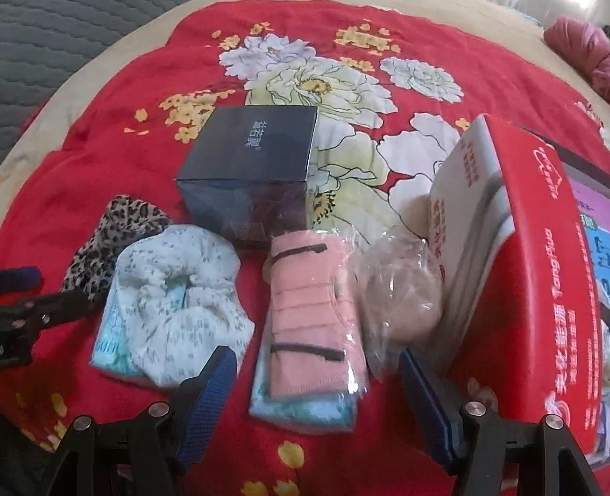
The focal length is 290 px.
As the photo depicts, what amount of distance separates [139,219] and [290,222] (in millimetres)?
122

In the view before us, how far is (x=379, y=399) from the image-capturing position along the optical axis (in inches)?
5.55

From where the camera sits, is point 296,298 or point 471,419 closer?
point 471,419

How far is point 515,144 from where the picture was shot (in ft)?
0.38

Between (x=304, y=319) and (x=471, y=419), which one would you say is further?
(x=304, y=319)

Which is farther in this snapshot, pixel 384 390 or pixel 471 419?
pixel 384 390

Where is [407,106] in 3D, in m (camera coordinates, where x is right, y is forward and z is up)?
(0.102, 0.258, 0.147)

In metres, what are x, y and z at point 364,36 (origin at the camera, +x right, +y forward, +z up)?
(0.085, 0.353, 0.332)

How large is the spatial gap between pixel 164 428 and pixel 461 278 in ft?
0.44

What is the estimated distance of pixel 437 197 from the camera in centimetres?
17.3

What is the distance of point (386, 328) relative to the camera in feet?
0.39

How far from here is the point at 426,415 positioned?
7.6 cm

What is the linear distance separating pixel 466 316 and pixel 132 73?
0.47 meters

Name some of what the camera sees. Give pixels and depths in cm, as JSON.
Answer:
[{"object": "dark box", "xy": [251, 161], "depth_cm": 14.8}, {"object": "tall red carton", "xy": [532, 282], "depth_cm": 8.4}, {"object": "tan puff", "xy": [400, 292], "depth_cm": 12.3}, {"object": "white scrunchie", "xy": [176, 292], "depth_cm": 14.0}, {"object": "bagged pink cloth", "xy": [312, 315], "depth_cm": 13.1}]

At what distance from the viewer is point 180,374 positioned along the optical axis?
0.378 ft

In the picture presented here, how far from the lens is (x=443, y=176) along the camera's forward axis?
0.549 feet

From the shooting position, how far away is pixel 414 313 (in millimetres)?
117

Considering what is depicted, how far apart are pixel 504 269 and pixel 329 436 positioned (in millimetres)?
123
